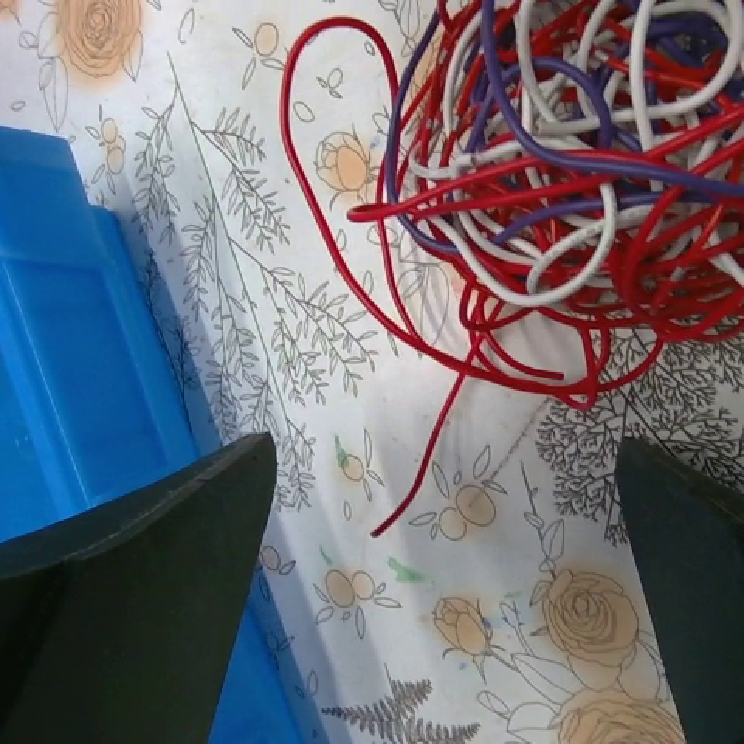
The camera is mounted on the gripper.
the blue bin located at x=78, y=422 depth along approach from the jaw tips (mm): 16
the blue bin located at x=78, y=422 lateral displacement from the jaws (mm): left: 103
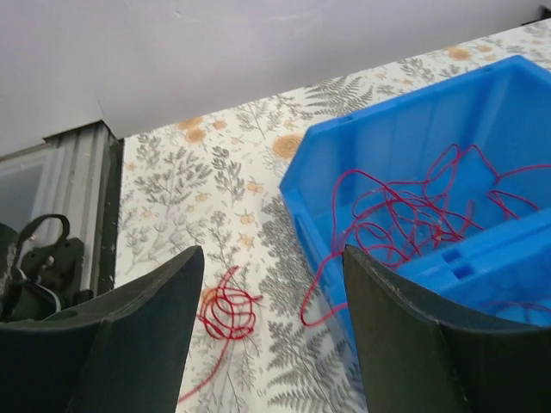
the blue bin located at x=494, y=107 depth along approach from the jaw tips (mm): 201
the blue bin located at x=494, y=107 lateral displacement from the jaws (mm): right: 210
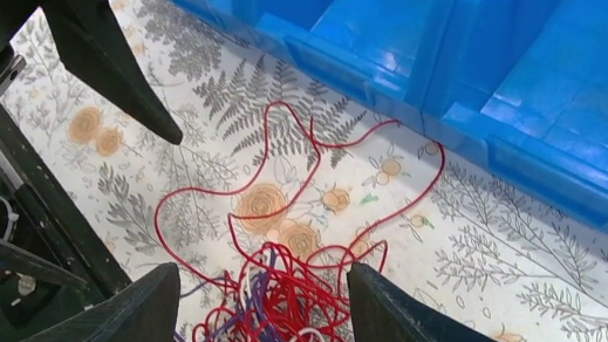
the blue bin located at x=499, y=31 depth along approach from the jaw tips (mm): 156
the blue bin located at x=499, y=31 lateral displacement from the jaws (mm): right: 127
